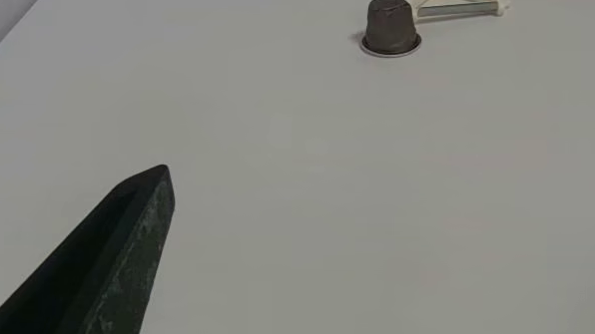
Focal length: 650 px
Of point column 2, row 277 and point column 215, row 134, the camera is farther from point column 215, row 134.
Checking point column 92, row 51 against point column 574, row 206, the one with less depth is point column 574, row 206.
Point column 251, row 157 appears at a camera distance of thirty-four centimetres.
